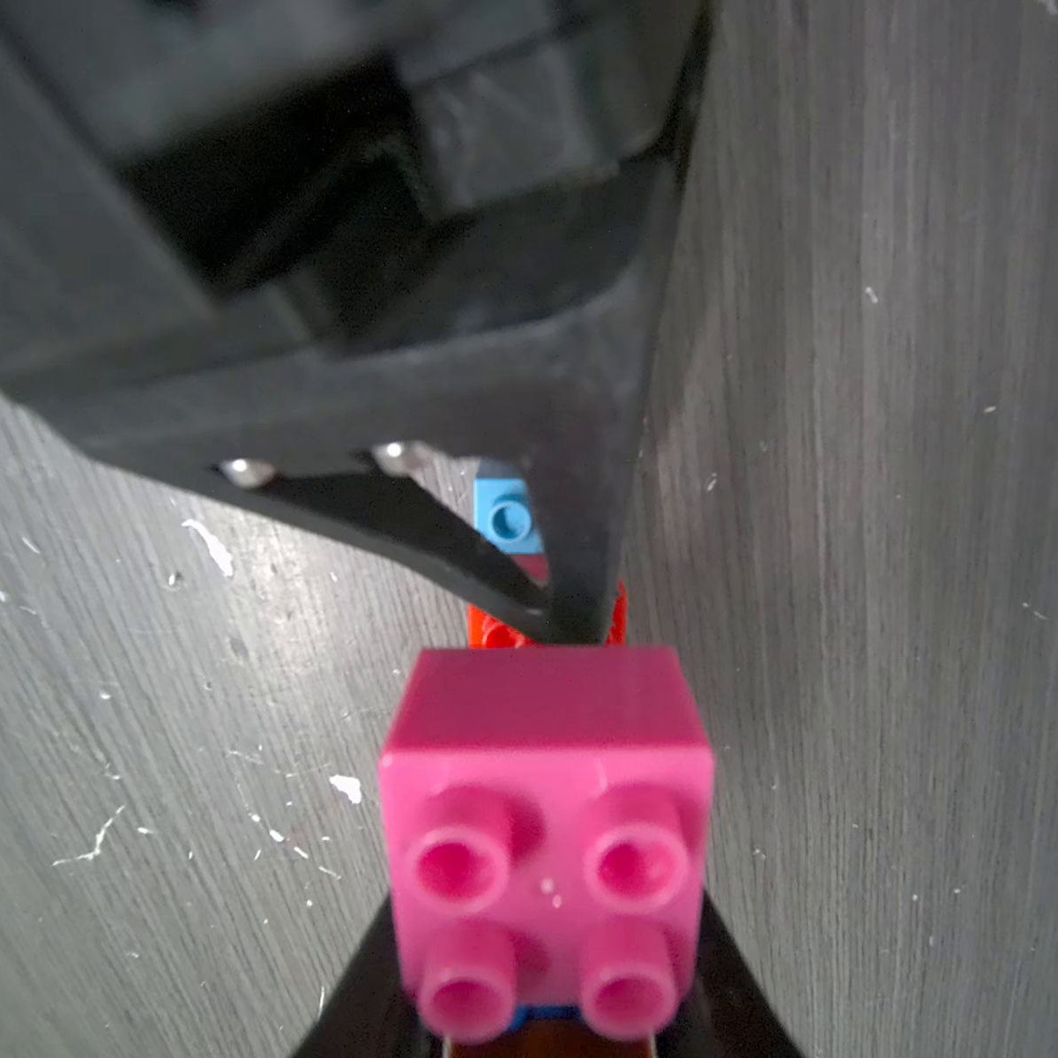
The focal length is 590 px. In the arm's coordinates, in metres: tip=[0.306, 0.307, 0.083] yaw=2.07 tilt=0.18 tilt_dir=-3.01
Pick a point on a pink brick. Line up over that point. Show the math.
Pink brick: pixel (543, 826)
Spot straight below the gripper: (559, 652)
Offset right in the picture: about -0.004 m
Offset up in the picture: about 0.034 m (measured in the arm's xy plane; from this camera angle, the point appears below the landing spot)
Picture right, in the arm's axes = (cos(yaw), sin(yaw)) = (cos(2.07), sin(2.07)) = (-0.479, 0.878)
Picture up, in the arm's axes = (-sin(yaw), cos(yaw)) = (-0.878, -0.479)
Move = offset right * picture right + offset up * picture up = -0.004 * (-0.479, 0.878) + 0.034 * (-0.878, -0.479) = (-0.028, -0.020) m
Target = tip + move = (0.306, 0.307) + (-0.028, -0.020) = (0.278, 0.287) m
Distance to move = sqrt((-0.028)^2 + (-0.020)^2) = 0.034 m
Lined up already (within 0.02 m)? 0.034 >= 0.02, so no
